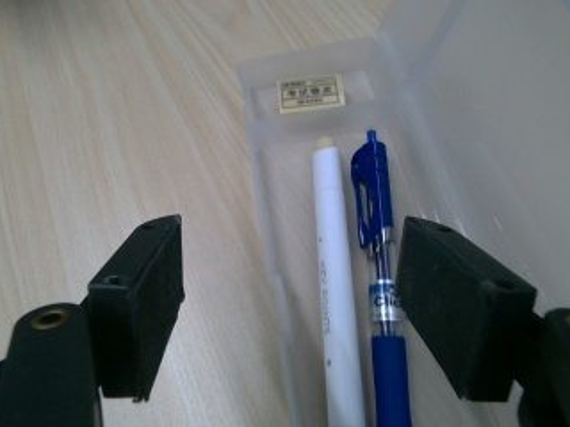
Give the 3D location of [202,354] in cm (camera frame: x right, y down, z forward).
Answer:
(-3.3, 5.7, 15.3)

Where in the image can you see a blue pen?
(376, 221)

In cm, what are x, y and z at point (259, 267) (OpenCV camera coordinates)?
(-1.2, 2.4, 16.8)

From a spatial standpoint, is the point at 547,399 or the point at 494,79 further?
the point at 494,79

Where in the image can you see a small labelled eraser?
(307, 91)

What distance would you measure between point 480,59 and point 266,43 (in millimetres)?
133

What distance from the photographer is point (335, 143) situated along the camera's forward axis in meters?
0.196

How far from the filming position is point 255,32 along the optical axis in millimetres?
238

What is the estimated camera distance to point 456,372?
3.12 inches

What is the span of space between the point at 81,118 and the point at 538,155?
21.9 centimetres

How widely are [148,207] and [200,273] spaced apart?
4.5 centimetres

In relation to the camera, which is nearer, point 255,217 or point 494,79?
point 494,79

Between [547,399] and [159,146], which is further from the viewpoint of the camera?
[159,146]

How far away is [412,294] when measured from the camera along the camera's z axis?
0.097 m

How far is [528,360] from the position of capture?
0.071 metres

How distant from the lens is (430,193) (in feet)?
0.590

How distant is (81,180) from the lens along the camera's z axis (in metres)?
0.195

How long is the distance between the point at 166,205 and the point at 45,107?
112mm

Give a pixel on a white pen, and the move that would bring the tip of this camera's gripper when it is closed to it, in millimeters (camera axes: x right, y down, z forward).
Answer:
(332,232), offset (20, 1, 48)

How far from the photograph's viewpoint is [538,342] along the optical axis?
0.227 ft
